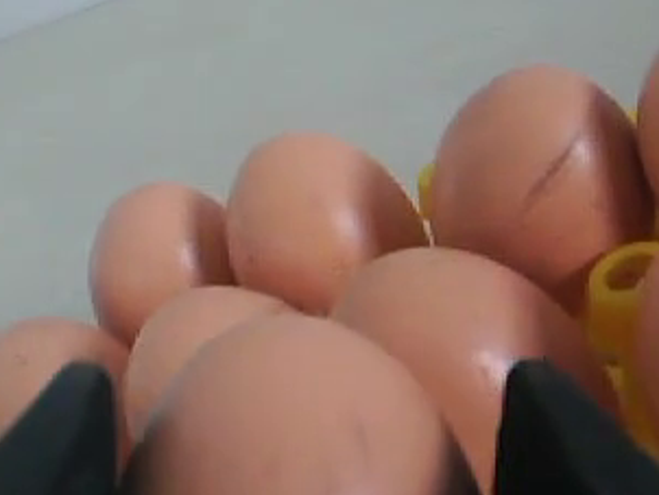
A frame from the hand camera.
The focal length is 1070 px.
Give me the range from the camera to the point at (345, 341).
=> 11.8 centimetres.
What's the distance from my viewpoint to the point at (313, 177)?
=> 22.7 centimetres.
What distance separates the point at (513, 105) from the camera?
=> 19.6 centimetres.
Along the camera's viewing axis, how much farther is the point at (291, 223) than the point at (644, 299)?
=> 7.3 centimetres.
Depth to the point at (9, 221), please.
=> 50.1 centimetres.
